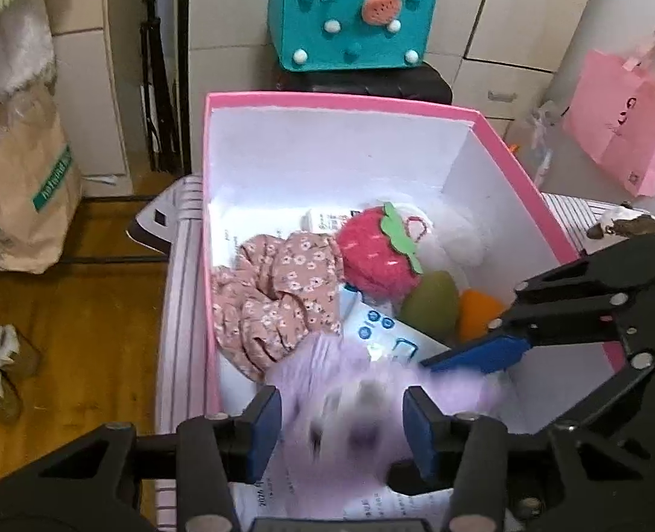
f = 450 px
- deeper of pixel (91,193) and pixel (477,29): Pixel (91,193).
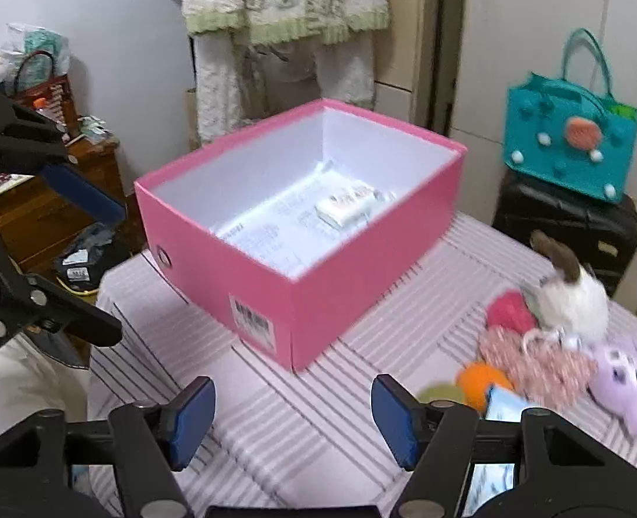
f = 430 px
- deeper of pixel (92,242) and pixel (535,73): Pixel (92,242).
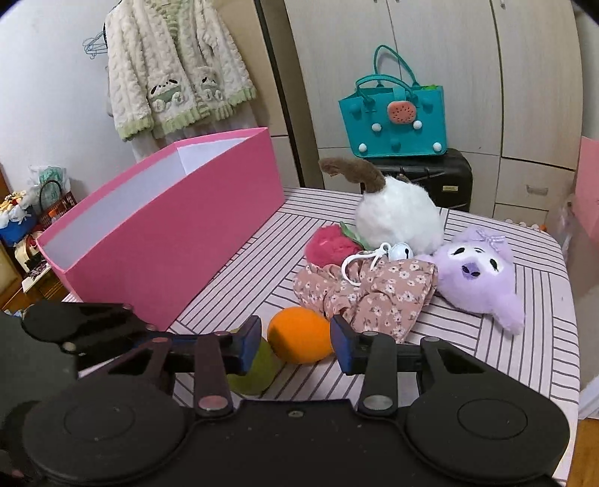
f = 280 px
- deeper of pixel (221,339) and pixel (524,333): Pixel (524,333).
